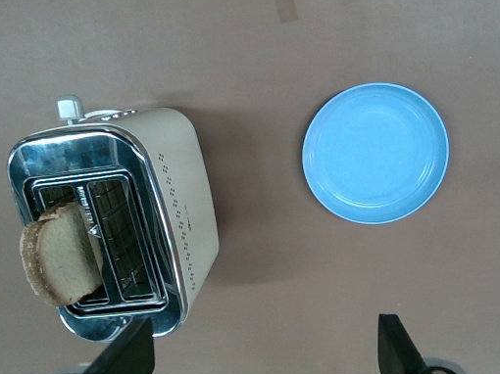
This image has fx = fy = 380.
Which side should I shove the blue plate near (x=375, y=151) from, left or right, so it slides out of the frame across the closer side edge?
left
Imagine wiping the image blank with a sideways stroke beginning at the left border. Does the toaster vanish ahead of the centre point?
yes
With the camera turning leftward, would whatever is at the centre of the current view leave the shot later or earlier than the toaster?
earlier
